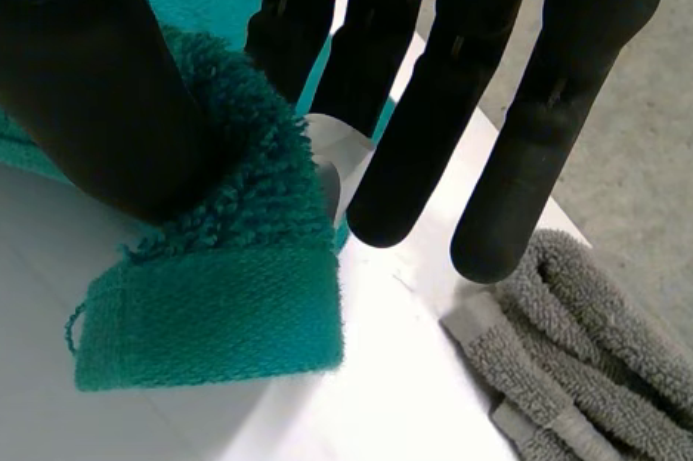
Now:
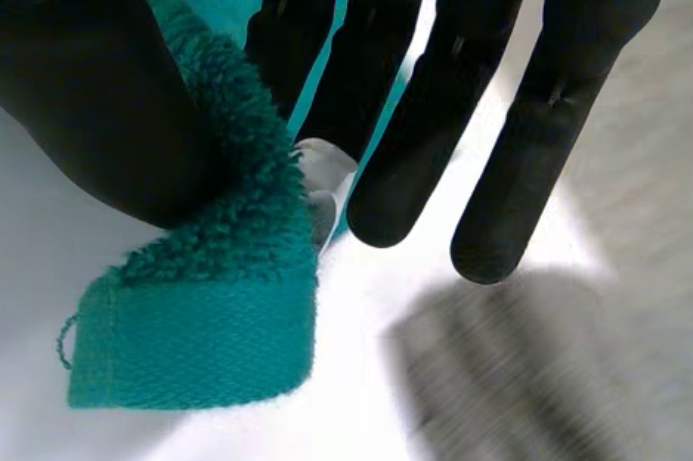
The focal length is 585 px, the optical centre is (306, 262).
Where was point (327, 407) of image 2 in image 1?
[409, 397]
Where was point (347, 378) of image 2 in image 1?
[419, 369]
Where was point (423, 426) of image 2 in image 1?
[498, 407]
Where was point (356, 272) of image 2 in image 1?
[400, 270]
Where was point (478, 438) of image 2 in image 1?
[556, 406]
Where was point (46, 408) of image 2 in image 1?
[164, 413]
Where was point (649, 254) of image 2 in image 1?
[640, 237]
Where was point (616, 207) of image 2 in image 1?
[600, 197]
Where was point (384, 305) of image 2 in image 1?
[432, 298]
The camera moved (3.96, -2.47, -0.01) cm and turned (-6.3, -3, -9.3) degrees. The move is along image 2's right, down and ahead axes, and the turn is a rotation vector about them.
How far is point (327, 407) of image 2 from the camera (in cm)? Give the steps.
In image 1: (409, 397)
Lens distortion: small
With the camera's turn undone = (409, 397) rotated by (6.3, 3, 9.3) degrees = (420, 349)
Shift in x = 420 − 327 = 93 px
Pixels from centre = 420 − 306 = 114 px
Depth = (focal length × move right − pixels from centre × move ahead) / shift = (585 × 3.96 − 114 × (-0.01)) / 93 = (2316.6 − (-1.14)) / 93 = 2317.74 / 93 = 24.9 cm
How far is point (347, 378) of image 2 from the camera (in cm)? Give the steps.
In image 1: (419, 369)
Lens distortion: small
With the camera's turn undone = (419, 369) rotated by (6.3, 3, 9.3) degrees = (435, 324)
Shift in x = 435 − 347 = 88 px
Pixels from centre = 435 − 306 = 129 px
Depth = (focal length × move right − pixels from centre × move ahead) / shift = (585 × 3.96 − 129 × (-0.01)) / 88 = (2316.6 − (-1.29)) / 88 = 2317.89 / 88 = 26.3 cm
